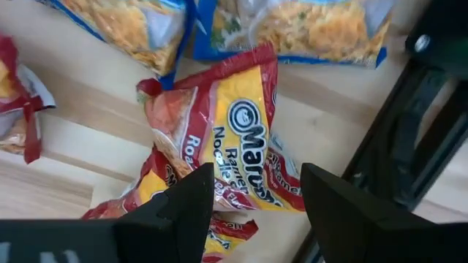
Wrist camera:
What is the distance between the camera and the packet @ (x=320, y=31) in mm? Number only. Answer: 155
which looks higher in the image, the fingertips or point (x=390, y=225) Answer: the fingertips
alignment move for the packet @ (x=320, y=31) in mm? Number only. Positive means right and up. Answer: (45, 65)
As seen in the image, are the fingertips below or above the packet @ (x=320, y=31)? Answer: below
